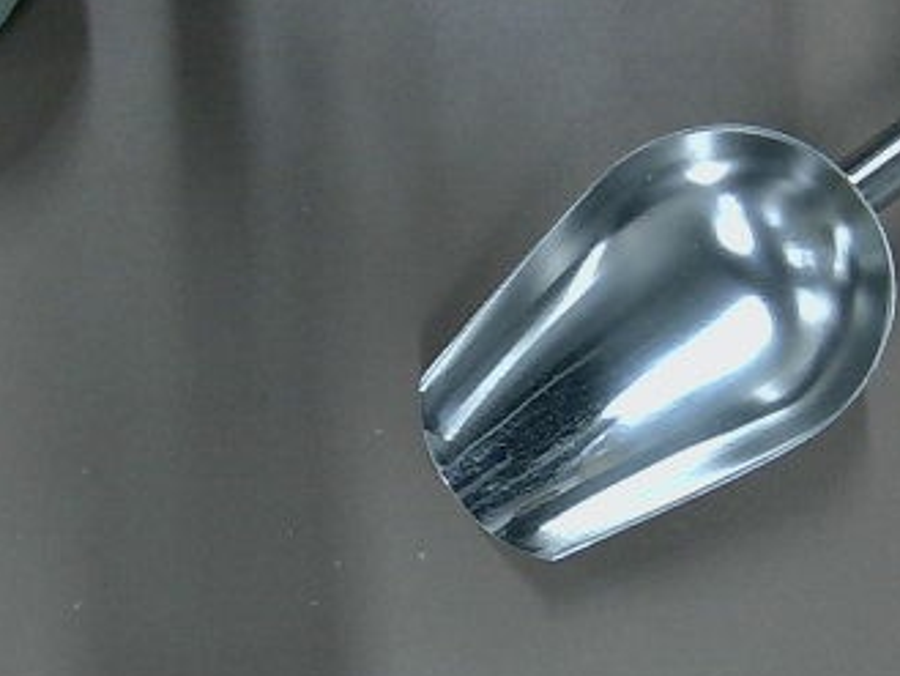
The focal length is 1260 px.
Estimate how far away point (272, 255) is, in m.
0.42
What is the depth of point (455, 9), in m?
0.42
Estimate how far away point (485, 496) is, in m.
0.39
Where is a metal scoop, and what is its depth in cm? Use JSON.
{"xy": [696, 321], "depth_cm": 37.7}
